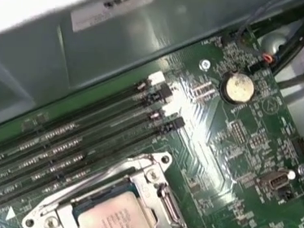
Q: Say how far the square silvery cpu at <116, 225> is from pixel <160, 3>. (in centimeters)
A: ~13.4 centimeters.
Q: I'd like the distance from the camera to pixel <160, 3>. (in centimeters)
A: ~11.7 centimeters.
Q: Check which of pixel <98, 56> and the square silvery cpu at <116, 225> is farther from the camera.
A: The square silvery cpu at <116, 225>.
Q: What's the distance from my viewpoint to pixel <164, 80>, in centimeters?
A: ~19.9 centimeters.
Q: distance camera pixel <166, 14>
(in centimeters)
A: ~13.4 centimeters.
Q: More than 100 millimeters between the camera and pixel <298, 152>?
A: Yep.
